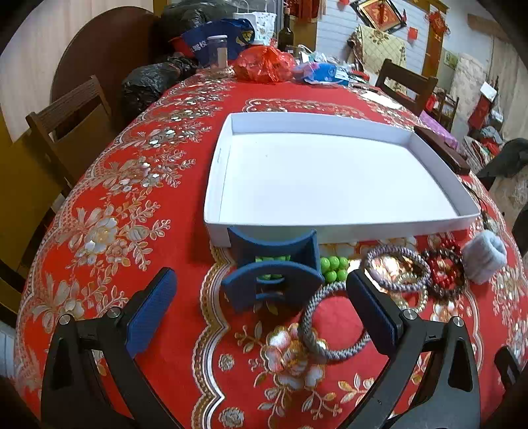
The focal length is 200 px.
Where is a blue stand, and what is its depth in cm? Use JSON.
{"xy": [301, 274], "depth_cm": 9.1}
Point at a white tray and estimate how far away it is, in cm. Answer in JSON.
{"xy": [286, 175], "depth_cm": 22.7}
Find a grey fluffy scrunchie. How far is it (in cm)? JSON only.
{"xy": [305, 331], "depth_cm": 11.7}
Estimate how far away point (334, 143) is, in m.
0.279
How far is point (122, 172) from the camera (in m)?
0.244
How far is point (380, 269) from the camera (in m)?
0.150
